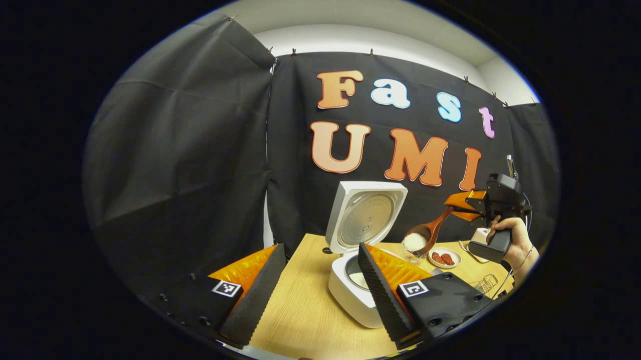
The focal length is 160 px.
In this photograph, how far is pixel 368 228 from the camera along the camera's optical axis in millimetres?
432

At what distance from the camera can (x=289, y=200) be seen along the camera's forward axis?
1.00 m

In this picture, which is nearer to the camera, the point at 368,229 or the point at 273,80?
the point at 368,229

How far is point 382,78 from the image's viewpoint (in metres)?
0.72

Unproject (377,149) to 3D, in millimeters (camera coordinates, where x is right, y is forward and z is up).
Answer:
(311, 796, 195)

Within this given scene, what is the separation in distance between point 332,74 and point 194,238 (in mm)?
1191

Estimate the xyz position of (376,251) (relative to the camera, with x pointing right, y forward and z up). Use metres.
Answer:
(0.050, 0.123, -0.071)

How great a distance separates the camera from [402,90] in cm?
70.4

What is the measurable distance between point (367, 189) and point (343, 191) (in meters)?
0.06

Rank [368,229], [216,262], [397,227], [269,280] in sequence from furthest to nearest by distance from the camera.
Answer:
[397,227] > [216,262] > [368,229] > [269,280]

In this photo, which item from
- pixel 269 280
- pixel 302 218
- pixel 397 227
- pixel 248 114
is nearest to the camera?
pixel 269 280

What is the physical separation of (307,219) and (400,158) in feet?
2.31

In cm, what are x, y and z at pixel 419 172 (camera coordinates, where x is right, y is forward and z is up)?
(55.0, 75.8, 5.7)

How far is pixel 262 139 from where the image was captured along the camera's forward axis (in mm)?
874

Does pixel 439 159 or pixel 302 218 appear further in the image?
pixel 302 218

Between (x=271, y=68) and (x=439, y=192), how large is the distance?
1.40 metres

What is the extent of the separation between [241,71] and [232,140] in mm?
435

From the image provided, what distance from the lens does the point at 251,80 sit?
655 millimetres

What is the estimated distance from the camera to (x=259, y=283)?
0.08m

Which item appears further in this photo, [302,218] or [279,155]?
[302,218]

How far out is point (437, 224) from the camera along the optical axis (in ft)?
0.89

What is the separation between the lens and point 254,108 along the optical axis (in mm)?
742

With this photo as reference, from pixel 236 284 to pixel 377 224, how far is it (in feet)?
1.45
